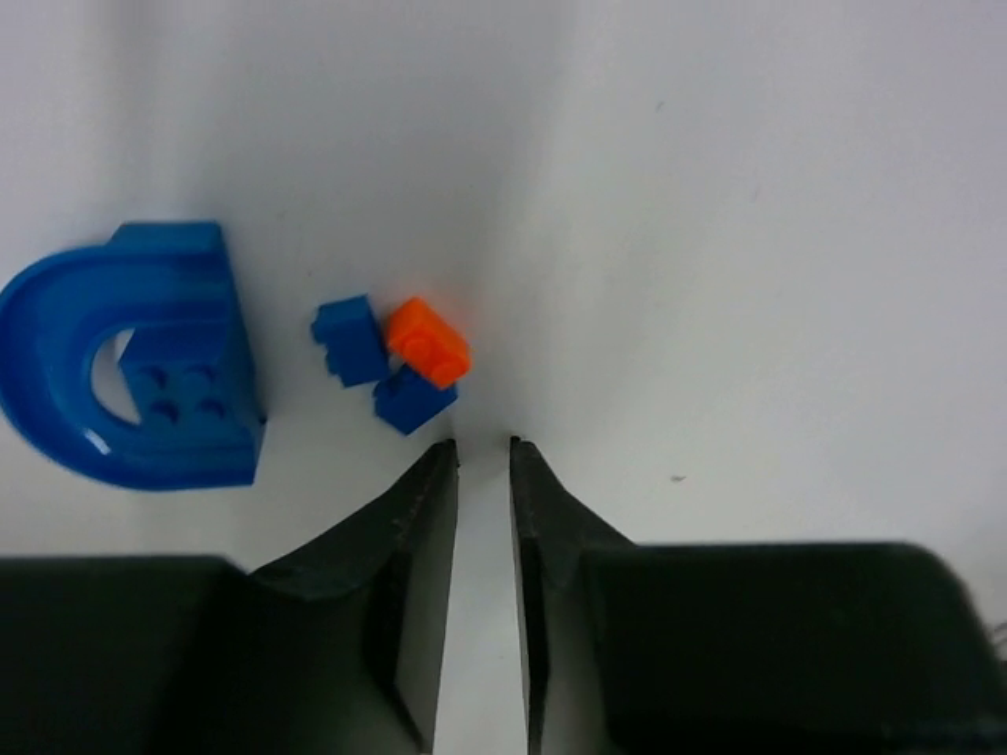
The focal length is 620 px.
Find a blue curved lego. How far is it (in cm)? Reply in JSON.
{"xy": [159, 282], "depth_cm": 10.3}
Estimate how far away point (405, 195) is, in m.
0.107
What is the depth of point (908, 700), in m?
0.029
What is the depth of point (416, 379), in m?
0.124
